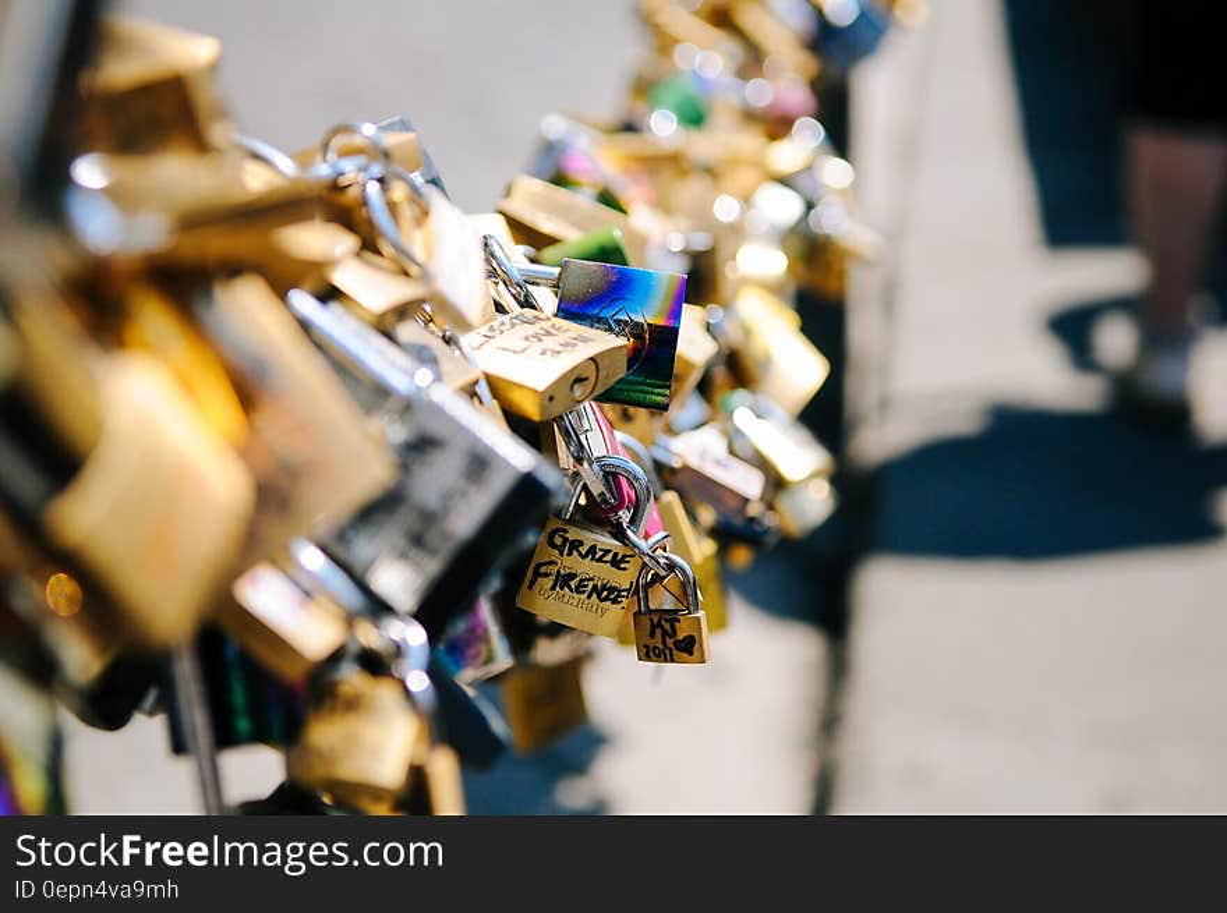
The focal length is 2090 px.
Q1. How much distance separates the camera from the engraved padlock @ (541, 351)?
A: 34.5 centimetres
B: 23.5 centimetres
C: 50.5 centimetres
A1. C

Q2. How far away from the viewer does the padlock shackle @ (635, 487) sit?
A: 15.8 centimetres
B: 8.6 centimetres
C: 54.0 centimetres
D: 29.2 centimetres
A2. C

